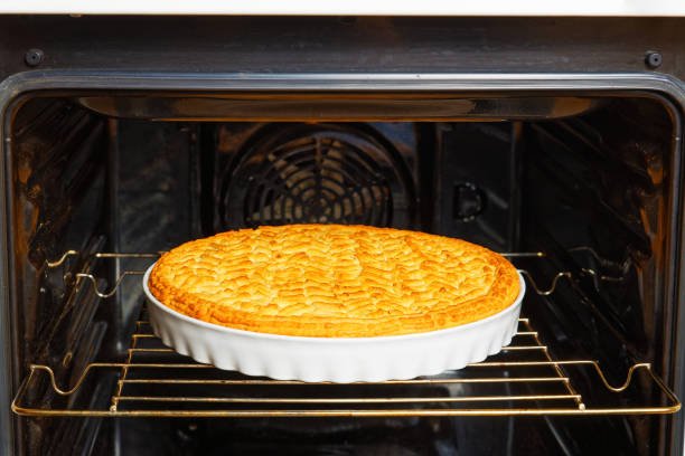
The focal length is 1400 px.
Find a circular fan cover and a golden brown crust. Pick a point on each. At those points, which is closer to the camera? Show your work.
Circular fan cover: at (316, 181), depth ≈ 124.9 cm
Golden brown crust: at (334, 282), depth ≈ 106.3 cm
Depths: 106.3 < 124.9
Closer to the camera: golden brown crust
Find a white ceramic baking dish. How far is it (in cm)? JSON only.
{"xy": [335, 349], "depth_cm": 96.1}
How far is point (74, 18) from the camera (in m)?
0.927
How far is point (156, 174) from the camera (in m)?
1.238
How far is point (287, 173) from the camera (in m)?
1.247
